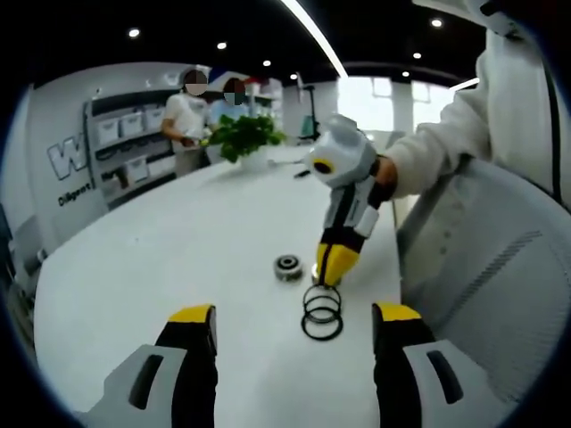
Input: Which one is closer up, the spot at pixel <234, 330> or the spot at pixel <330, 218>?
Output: spot at pixel <234, 330>
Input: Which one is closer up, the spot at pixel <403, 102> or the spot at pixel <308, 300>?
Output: spot at pixel <308, 300>
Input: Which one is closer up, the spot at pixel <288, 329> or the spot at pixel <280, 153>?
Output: spot at pixel <288, 329>
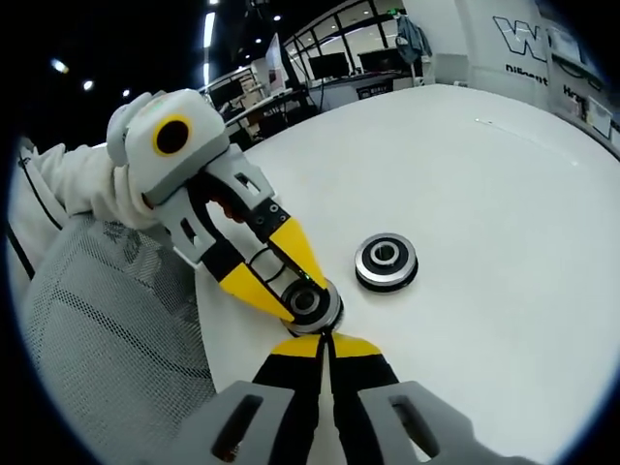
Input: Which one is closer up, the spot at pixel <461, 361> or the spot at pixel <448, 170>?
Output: spot at pixel <461, 361>
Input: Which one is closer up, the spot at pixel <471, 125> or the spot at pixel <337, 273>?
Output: spot at pixel <337, 273>
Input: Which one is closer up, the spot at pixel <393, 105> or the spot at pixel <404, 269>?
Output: spot at pixel <404, 269>
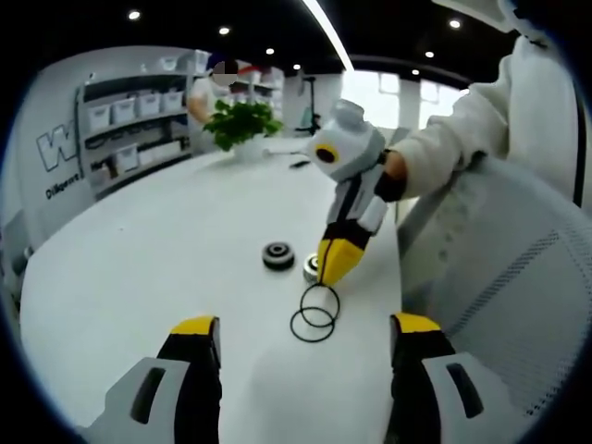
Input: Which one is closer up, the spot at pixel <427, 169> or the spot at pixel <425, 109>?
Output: spot at pixel <427, 169>
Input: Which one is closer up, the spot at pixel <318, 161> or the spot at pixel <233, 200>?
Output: spot at pixel <318, 161>
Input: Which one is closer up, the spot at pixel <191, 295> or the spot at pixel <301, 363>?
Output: spot at pixel <301, 363>
